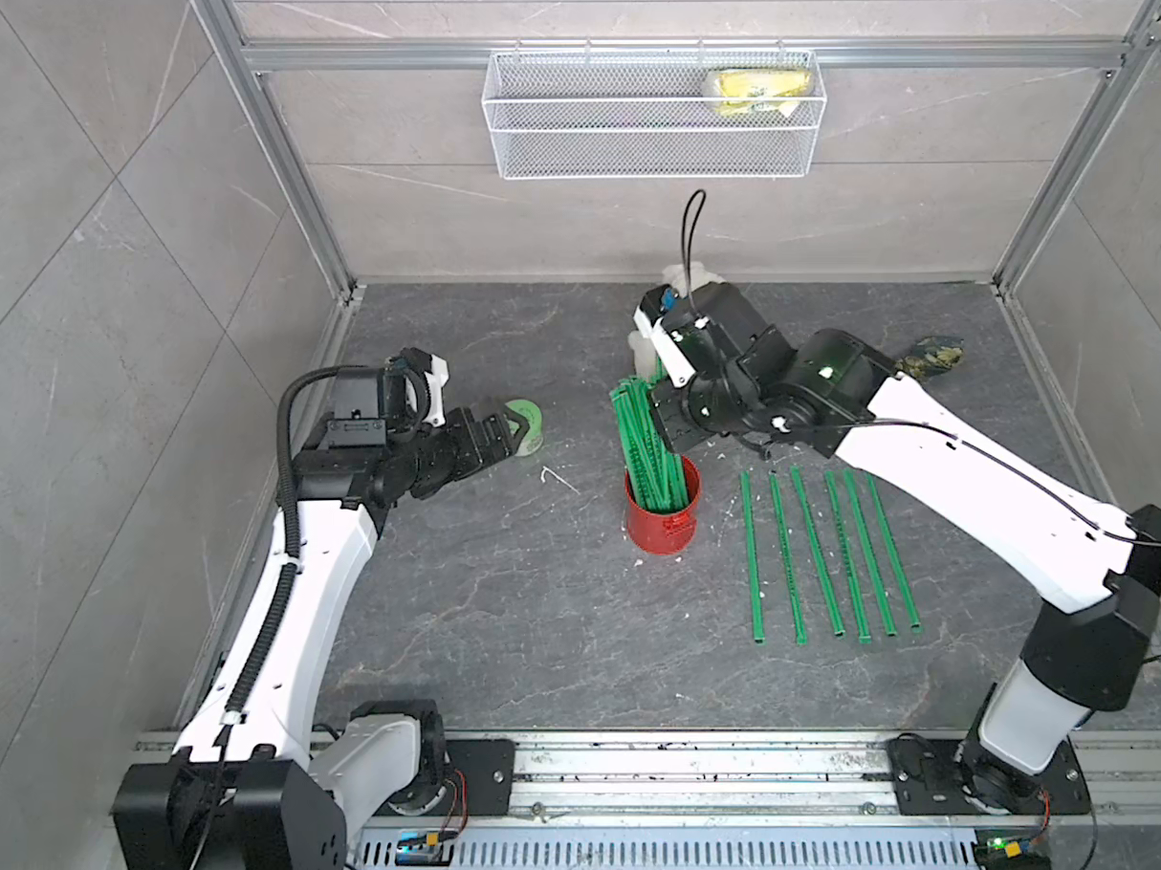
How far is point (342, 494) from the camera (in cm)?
52.8
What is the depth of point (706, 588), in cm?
88.6
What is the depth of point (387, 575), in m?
0.898
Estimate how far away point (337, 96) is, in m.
1.007
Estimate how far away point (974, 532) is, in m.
0.479
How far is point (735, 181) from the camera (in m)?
1.105
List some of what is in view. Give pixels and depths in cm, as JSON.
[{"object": "white wire mesh basket", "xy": [748, 113], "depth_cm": 90.8}, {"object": "small green lidded jar", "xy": [527, 409], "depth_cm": 100.3}, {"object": "red cylindrical container", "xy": [661, 533], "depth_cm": 85.3}]
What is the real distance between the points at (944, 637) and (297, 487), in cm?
75.4
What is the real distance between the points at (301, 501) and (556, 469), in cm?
49.2
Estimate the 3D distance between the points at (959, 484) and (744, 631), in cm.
48.1
